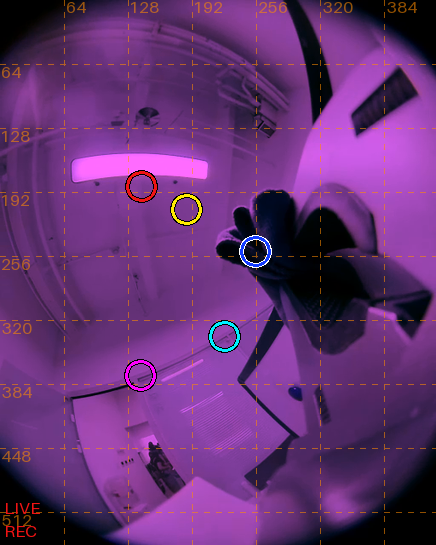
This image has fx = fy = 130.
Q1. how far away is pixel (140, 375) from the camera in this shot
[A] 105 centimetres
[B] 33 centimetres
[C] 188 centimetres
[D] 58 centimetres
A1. A

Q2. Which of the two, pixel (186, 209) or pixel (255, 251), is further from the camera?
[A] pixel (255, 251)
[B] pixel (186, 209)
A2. B

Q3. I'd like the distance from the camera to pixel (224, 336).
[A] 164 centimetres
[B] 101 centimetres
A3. A

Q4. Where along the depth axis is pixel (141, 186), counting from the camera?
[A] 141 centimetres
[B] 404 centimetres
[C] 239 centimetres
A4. A

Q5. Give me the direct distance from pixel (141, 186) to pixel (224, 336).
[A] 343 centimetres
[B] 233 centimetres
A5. B

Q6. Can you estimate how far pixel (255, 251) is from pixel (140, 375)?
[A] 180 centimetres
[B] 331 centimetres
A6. A

